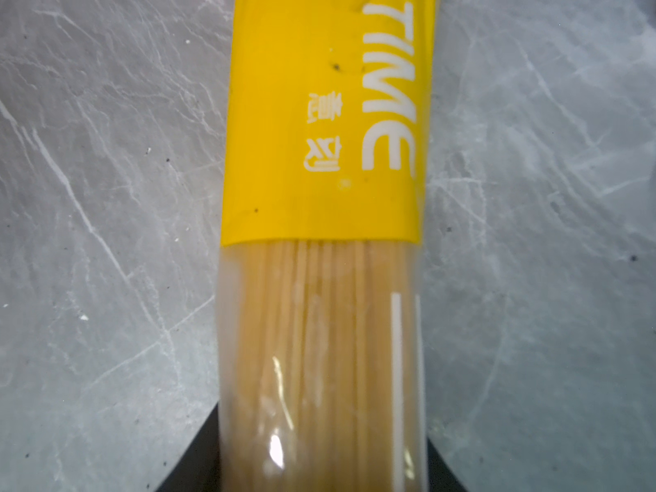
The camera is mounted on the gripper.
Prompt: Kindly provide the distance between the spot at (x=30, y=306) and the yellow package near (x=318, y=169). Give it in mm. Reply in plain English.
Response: A straight line from the spot at (x=30, y=306) to the yellow package near (x=318, y=169) would be 134 millimeters long.

